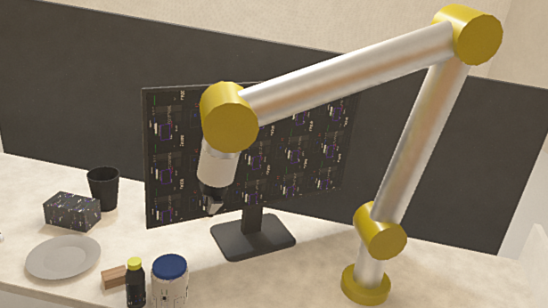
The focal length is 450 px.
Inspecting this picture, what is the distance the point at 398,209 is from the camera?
102.1 cm

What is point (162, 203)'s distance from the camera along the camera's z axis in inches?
44.59

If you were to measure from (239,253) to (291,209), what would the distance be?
0.487 m

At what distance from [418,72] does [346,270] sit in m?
0.649

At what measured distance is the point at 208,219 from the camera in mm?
1391

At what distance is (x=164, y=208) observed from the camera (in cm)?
114.2

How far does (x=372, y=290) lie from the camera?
1127 mm

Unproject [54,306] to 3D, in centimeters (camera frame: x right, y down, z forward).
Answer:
(-85.8, 60.3, 184.2)

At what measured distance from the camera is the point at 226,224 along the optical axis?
1.359 meters

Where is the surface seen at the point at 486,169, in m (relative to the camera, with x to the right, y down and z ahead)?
(0.717, 0.053, 1.453)

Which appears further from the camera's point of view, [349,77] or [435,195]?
[435,195]

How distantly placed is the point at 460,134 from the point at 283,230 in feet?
2.142

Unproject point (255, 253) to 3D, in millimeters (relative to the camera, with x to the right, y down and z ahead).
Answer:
(-50, 277, 1255)

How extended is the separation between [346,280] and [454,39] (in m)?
0.655

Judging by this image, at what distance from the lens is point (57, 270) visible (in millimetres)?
1149

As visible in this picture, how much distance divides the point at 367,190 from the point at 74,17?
116.9 centimetres

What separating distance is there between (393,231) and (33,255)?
2.935ft

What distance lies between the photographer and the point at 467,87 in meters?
1.353

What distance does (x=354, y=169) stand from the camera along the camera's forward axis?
1.569 meters
